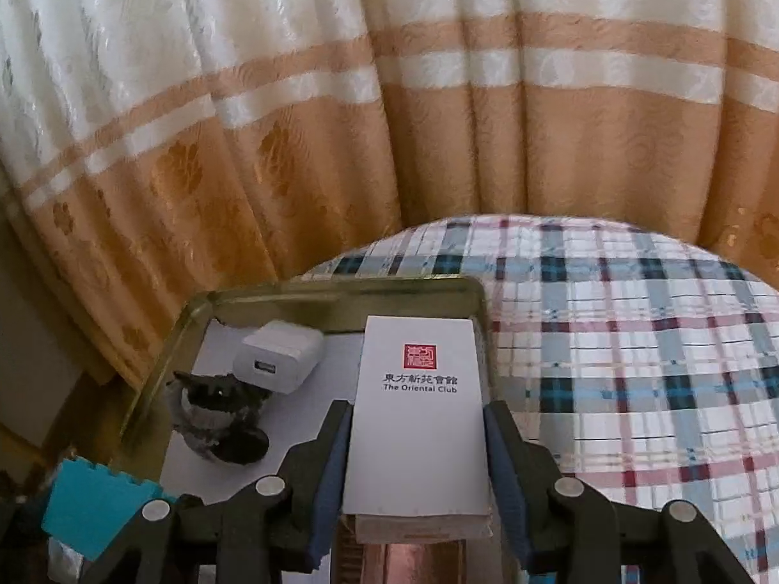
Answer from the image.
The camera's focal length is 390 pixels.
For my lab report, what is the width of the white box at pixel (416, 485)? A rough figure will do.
The real width of the white box at pixel (416, 485) is roughly 38 millimeters.
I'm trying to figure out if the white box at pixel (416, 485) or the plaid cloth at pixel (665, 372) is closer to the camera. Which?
Between the plaid cloth at pixel (665, 372) and the white box at pixel (416, 485), the nearer to the camera turns out to be the white box.
